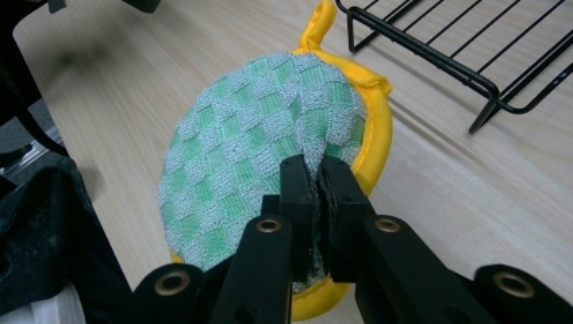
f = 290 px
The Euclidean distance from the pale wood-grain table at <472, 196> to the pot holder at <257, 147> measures 0.138 metres.
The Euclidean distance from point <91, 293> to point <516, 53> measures 0.382 metres.
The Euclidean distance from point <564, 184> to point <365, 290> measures 0.168 metres.
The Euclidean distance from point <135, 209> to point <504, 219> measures 0.240 metres.
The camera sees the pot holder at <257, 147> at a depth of 0.108 metres.
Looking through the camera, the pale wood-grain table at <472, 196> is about 0.172 metres away.
